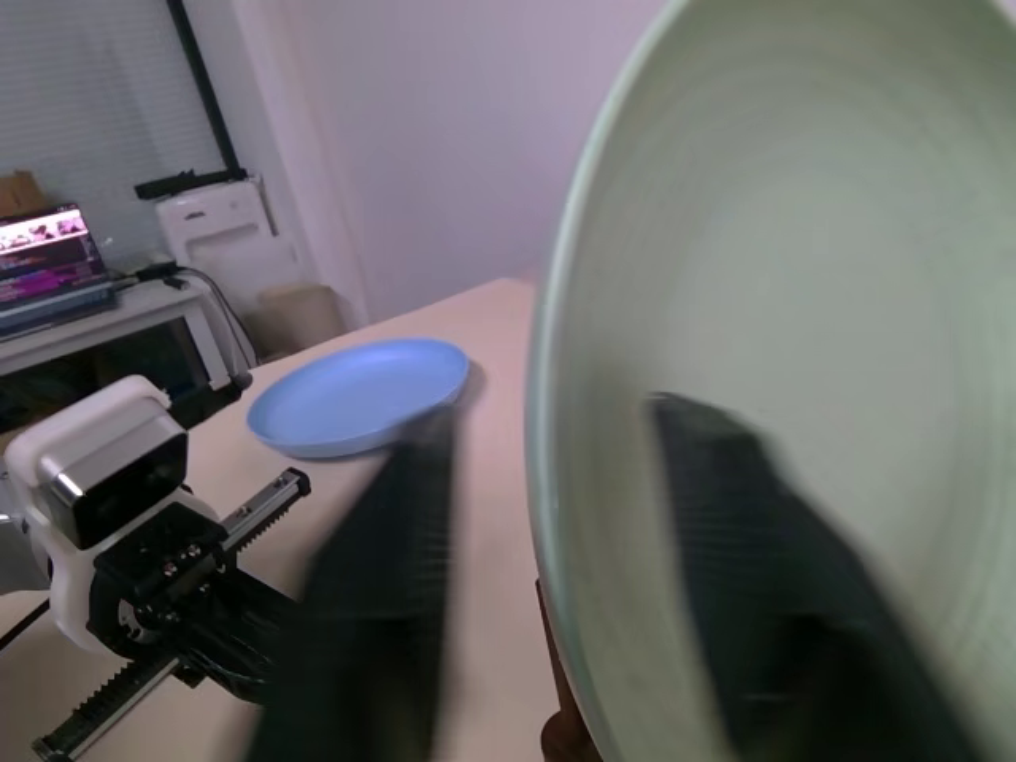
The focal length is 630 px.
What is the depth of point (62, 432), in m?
0.190
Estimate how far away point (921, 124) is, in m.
0.144
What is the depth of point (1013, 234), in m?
0.157
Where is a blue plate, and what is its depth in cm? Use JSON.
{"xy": [429, 372], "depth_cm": 59.8}
